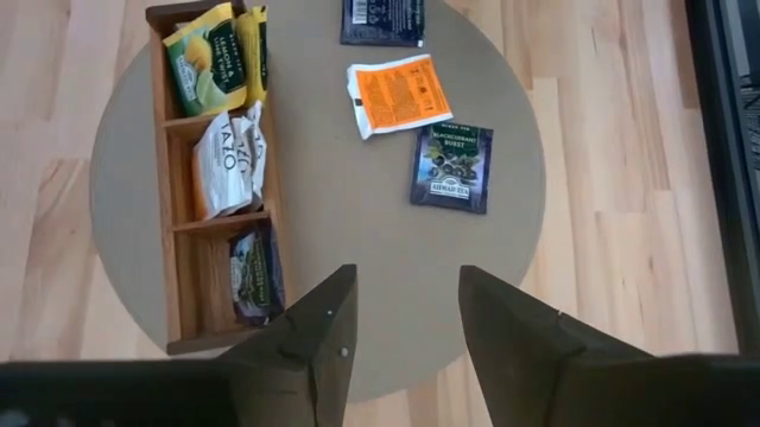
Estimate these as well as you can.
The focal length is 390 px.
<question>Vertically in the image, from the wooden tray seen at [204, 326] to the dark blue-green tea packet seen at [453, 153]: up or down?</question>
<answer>up</answer>
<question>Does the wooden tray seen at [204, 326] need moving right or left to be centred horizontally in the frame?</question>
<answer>right</answer>
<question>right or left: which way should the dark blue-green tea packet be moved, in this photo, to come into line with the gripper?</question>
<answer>left</answer>
